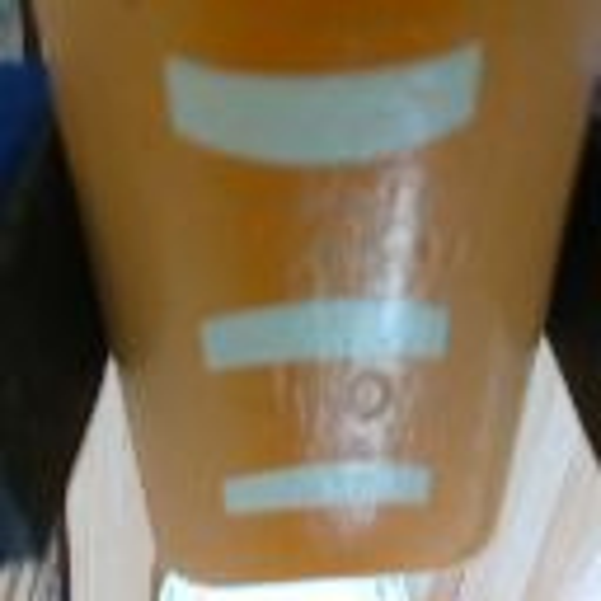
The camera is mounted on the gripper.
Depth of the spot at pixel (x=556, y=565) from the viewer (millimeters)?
456 millimeters.

